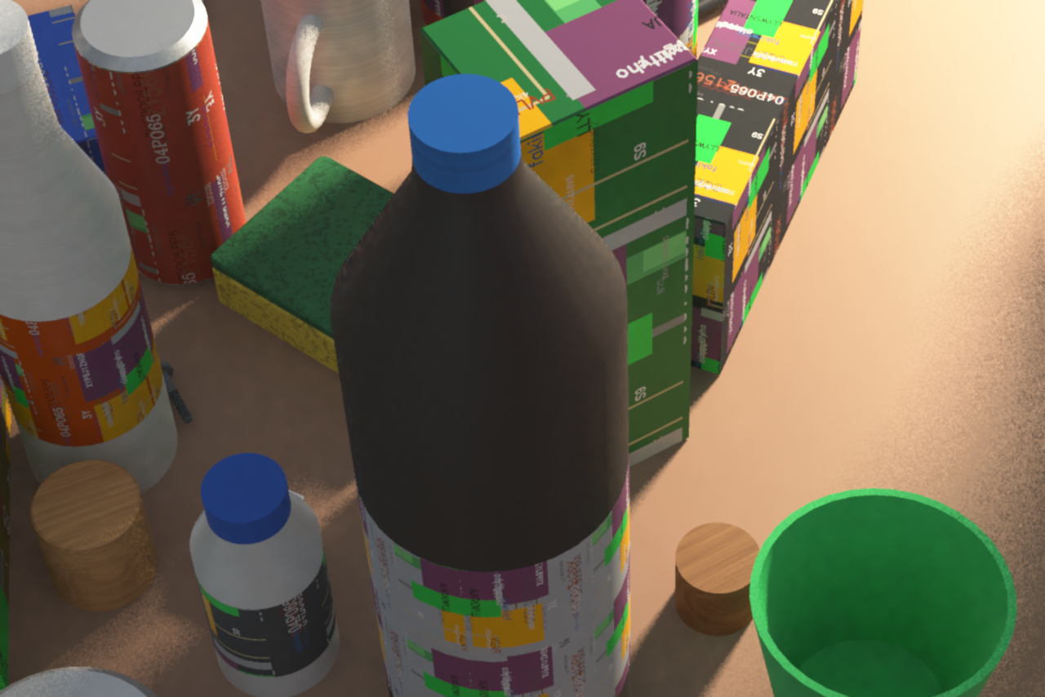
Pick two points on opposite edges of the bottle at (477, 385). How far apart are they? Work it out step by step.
True size ≈ 8.5 cm
Opposite edges: (341, 387), (627, 384)
Size in the image = sqrt((627 - 341)^2 + (387 - 384)^2) = 286 px
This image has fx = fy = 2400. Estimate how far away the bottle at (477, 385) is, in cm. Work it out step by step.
Distance from the camera = focal length * true size / size in the image = 2400 * 8.5 / 286 = 71.3 cm
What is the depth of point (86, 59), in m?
0.932
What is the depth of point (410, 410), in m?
0.687
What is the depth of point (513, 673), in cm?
78.9
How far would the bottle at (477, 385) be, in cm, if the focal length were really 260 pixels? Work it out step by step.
Distance from the camera = focal length * true size / size in the image = 260 * 8.5 / 286 = 7.7 cm
